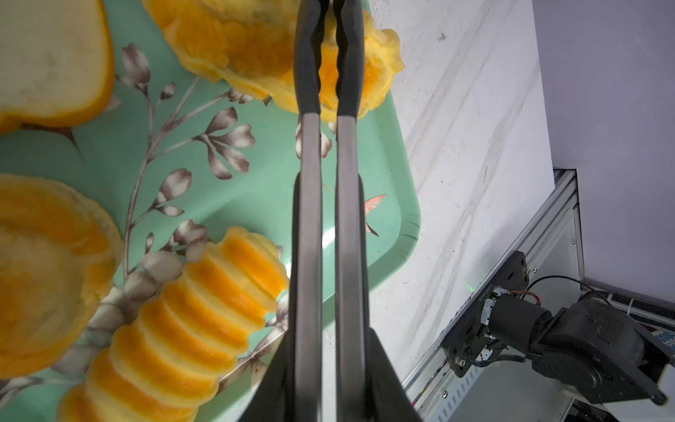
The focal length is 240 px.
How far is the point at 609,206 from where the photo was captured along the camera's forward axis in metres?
0.446

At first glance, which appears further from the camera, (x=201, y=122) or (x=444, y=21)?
(x=444, y=21)

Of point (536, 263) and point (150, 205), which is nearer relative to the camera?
point (150, 205)

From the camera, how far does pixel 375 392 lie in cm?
6.5

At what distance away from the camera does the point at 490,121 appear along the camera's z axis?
12.22 inches

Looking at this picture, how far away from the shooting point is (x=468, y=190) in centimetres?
30.6

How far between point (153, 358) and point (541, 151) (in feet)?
1.734

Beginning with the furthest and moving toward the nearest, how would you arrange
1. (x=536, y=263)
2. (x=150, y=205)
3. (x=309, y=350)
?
(x=536, y=263), (x=150, y=205), (x=309, y=350)

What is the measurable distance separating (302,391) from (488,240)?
0.363 m

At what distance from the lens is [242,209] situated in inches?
6.84

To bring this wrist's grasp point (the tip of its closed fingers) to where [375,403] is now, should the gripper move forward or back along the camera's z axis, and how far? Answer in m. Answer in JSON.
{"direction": "back", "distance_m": 0.031}

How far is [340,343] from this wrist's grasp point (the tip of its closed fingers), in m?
0.032

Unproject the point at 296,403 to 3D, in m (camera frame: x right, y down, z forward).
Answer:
(-0.009, 0.048, 0.062)

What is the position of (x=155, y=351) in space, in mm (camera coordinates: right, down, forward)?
(-94, 72, 127)

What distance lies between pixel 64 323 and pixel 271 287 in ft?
0.301

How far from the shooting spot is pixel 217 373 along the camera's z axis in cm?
14.1

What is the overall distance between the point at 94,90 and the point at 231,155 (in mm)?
71

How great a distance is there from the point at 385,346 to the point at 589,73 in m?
0.497

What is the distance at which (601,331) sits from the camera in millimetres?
250

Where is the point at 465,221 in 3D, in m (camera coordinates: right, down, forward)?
(0.175, 0.017, 0.310)

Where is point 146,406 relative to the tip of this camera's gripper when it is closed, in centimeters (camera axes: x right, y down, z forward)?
(-9.7, 4.7, 3.1)

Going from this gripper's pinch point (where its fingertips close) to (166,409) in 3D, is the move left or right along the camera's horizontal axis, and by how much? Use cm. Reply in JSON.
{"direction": "left", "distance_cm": 8.9}

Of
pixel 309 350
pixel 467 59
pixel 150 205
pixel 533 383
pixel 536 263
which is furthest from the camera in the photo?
pixel 533 383

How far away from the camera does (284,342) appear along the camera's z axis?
0.080 meters

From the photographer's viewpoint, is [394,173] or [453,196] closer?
[394,173]

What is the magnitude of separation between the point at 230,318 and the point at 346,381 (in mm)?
98

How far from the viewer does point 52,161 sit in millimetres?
126
